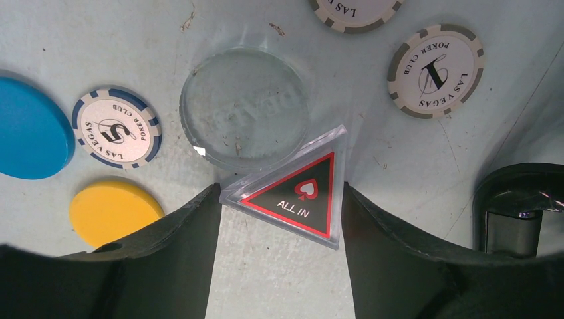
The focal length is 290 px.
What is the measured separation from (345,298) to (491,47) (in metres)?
0.167

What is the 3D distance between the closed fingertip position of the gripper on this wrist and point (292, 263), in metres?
0.057

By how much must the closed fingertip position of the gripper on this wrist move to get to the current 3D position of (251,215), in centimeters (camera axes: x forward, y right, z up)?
(0.6, -1.6, -1.3)

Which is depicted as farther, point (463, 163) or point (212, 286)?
point (212, 286)

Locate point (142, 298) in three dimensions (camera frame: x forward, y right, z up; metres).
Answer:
(0.063, -0.032, -0.031)

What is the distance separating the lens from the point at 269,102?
5.11 inches

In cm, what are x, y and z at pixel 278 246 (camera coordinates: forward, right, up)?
(17.2, -0.4, -5.2)

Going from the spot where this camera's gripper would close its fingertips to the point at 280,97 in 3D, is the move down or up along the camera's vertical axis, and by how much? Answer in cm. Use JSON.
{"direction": "up", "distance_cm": 4.5}

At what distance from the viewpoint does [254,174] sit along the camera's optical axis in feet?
0.481

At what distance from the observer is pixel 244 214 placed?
161mm

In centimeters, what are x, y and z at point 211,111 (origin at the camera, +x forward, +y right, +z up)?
(13.1, -3.3, 2.2)

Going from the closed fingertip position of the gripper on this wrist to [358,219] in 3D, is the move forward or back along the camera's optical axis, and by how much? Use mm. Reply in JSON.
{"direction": "back", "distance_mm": 36}

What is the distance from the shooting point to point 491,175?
0.468ft

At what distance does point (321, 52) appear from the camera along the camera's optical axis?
0.120m

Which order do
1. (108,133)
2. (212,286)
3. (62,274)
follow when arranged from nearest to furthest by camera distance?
(62,274) < (108,133) < (212,286)

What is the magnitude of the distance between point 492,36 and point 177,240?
143 mm

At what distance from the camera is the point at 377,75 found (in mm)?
125

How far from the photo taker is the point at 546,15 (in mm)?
114

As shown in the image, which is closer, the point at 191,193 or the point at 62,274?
the point at 62,274

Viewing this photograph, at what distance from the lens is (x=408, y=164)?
0.146 metres

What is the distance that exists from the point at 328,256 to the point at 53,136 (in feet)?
0.521

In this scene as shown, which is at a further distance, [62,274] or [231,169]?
[231,169]

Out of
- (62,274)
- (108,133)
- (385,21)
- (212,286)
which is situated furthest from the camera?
(212,286)

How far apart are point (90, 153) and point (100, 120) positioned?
2.0 centimetres

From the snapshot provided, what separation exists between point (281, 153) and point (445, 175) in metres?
0.087

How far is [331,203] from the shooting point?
151mm

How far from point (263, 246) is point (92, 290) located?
0.416ft
